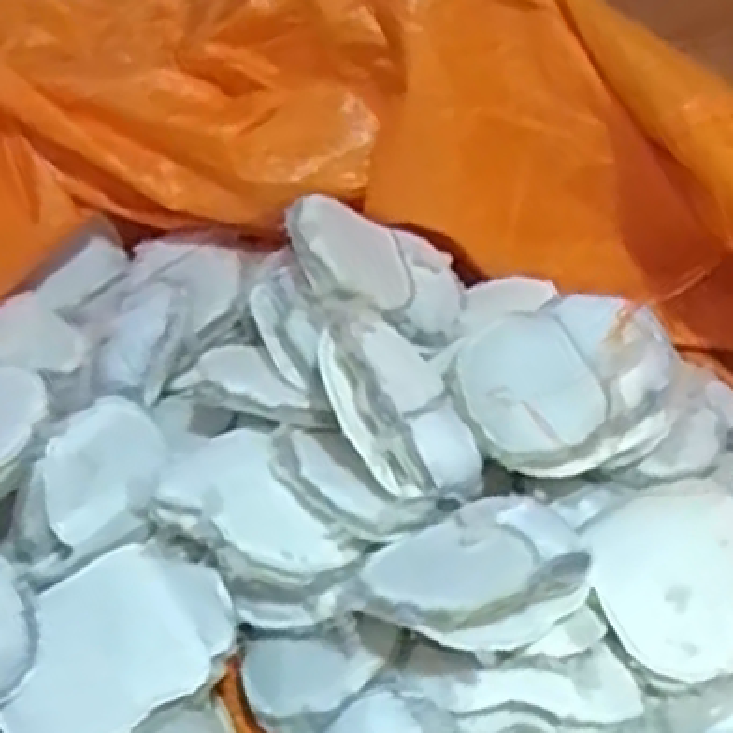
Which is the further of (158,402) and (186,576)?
(158,402)

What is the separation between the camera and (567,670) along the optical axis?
80.7 centimetres

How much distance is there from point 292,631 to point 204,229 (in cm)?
44.7

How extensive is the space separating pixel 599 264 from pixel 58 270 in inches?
21.07

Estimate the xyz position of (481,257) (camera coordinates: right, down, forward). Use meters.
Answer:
(0.110, -0.104, 1.092)

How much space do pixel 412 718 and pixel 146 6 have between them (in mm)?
736

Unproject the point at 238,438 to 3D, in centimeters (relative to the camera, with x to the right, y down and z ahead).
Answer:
(-10.7, 6.1, 97.2)

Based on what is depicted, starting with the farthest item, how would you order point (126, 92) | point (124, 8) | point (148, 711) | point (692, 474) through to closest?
point (124, 8) > point (126, 92) > point (692, 474) > point (148, 711)

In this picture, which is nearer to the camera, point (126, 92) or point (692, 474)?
point (692, 474)

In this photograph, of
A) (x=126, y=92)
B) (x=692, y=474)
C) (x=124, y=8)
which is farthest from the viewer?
(x=124, y=8)

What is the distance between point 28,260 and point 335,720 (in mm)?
535

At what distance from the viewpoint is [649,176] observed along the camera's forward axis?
1.04 meters

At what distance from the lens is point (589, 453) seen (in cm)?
89.5

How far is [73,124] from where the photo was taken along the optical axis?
3.555ft

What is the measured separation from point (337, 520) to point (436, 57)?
1.302 ft

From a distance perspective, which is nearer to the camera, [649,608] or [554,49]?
[649,608]

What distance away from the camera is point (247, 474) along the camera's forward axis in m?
0.91

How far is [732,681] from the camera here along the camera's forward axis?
2.669 feet

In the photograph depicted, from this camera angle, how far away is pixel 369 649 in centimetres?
87.9

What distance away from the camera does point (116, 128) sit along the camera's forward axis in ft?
3.50

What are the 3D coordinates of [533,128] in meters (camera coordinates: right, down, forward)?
(0.149, -0.212, 1.021)

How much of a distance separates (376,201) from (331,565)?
35.7cm

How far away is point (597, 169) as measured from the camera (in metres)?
1.04
